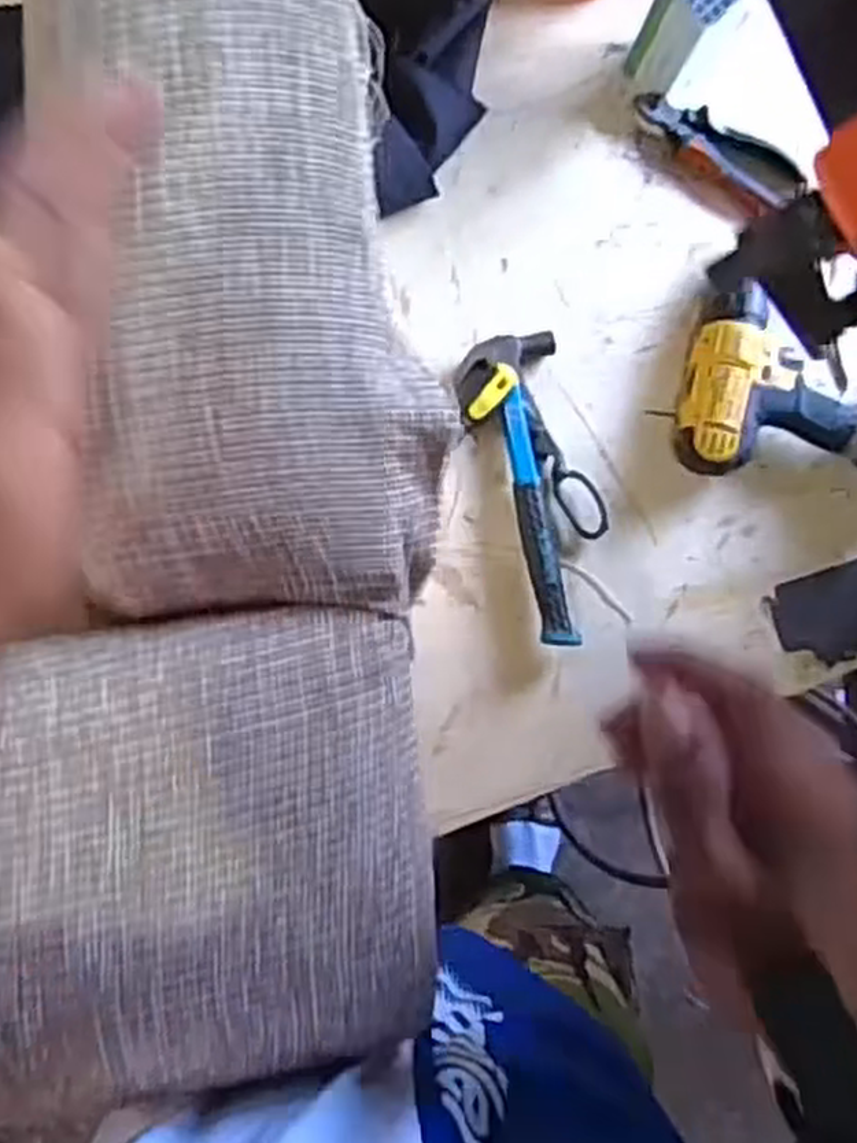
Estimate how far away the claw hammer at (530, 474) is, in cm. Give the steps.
Edge pixels: (516, 336), (544, 645)
Actual size across the view: about 26.5 cm
Apparent size = sqrt((544 - 516)^2 + (645 - 336)^2) = 310 px
Focal length: about 1020 px
Distance = focal length * actual size / apparent size = 1020 * 26.5 / 310 = 87.2 cm
